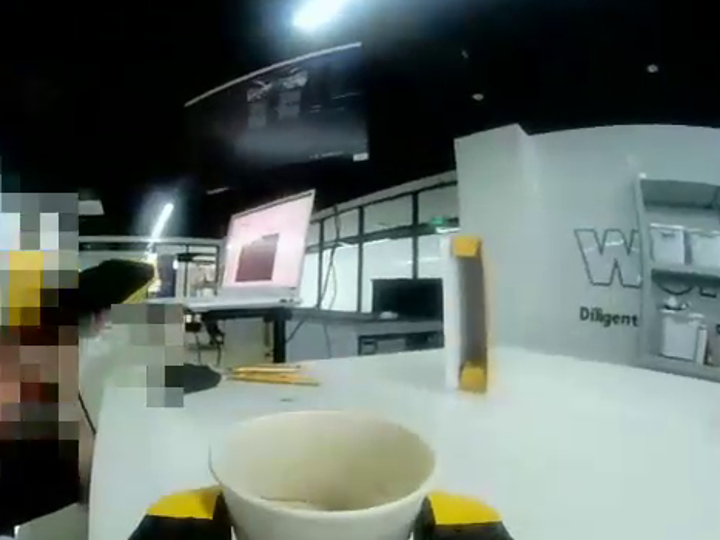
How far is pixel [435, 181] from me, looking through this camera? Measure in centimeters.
401.6 cm

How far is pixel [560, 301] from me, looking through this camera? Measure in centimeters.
227.6 cm

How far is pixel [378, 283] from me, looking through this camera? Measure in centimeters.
427.1 cm

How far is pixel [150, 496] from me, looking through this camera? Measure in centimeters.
13.8 cm

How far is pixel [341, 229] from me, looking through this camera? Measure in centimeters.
532.6 cm

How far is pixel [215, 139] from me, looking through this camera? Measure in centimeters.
81.6 cm

